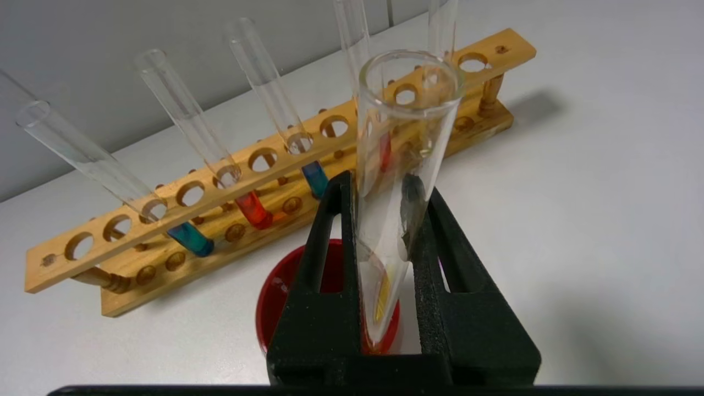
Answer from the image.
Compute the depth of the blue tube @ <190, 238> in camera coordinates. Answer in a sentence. The blue tube @ <190, 238> has a depth from the camera of 11.7 inches.
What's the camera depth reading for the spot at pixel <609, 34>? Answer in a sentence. The distance between the lens and the spot at pixel <609, 34> is 15.2 inches.
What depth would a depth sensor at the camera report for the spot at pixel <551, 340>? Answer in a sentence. From the viewpoint of this photo, the spot at pixel <551, 340> is 9.8 inches away.
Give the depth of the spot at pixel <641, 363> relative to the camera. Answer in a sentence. The spot at pixel <641, 363> sits 9.1 inches from the camera.
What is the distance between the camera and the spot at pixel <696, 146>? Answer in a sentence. The image puts the spot at pixel <696, 146> at a depth of 11.8 inches.
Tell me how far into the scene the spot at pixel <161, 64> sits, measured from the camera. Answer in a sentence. The estimated depth of the spot at pixel <161, 64> from the camera is 7.1 inches.
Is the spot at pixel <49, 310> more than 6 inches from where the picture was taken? yes
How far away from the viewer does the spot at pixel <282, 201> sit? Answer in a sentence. From where the picture was taken, the spot at pixel <282, 201> is about 13.2 inches away.
